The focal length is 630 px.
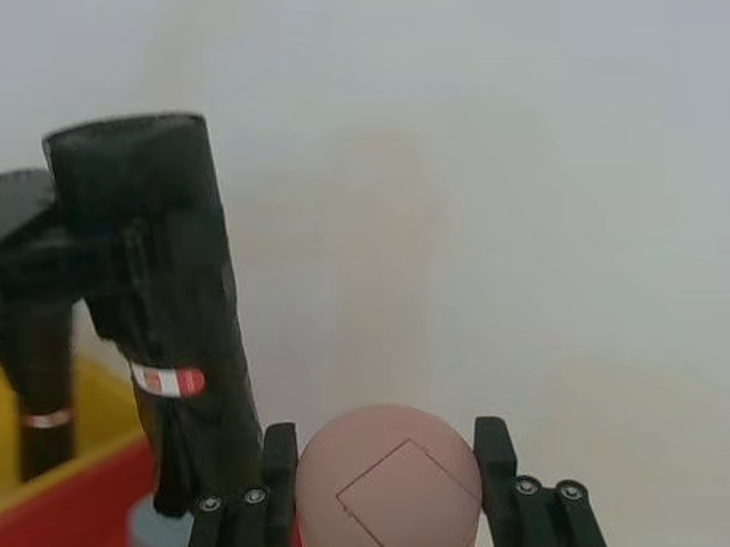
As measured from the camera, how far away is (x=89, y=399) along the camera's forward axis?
533 mm

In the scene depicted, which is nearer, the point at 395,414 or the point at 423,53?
the point at 395,414

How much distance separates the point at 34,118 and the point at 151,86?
0.14 metres

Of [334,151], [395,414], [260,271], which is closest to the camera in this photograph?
[395,414]

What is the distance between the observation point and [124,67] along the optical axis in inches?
17.60

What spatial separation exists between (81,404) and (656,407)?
0.46 m

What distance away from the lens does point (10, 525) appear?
1.231 feet

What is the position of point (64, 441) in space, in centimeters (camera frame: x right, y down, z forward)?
(-22.8, 12.7, 46.4)

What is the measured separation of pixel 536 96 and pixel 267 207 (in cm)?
18.4

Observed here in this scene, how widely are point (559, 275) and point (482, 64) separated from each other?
112 mm

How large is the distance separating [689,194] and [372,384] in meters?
0.21

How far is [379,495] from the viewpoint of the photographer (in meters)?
0.15

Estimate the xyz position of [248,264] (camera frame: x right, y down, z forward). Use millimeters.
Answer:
(-80, -6, 431)

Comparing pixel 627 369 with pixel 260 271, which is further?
pixel 260 271

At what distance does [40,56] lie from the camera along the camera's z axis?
48.8 centimetres

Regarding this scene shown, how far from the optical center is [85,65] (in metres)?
0.47

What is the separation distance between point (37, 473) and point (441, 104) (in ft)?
1.29

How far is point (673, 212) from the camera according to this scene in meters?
0.28

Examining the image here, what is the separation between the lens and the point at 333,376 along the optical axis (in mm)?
415

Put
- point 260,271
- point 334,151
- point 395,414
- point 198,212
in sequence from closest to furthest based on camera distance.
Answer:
point 395,414 → point 198,212 → point 334,151 → point 260,271

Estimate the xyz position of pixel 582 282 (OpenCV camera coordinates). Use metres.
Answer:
(0.107, 0.004, 0.307)

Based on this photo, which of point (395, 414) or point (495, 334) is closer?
point (395, 414)

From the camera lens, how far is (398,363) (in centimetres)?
38.2
